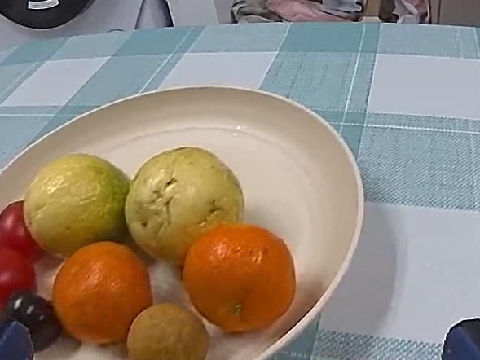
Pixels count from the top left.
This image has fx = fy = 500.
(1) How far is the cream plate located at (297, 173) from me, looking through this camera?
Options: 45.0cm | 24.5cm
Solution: 24.5cm
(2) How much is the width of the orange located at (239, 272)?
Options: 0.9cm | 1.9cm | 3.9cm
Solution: 3.9cm
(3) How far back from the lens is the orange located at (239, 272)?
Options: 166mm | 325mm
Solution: 166mm
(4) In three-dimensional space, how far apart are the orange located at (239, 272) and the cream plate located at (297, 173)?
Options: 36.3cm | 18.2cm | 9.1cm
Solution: 9.1cm
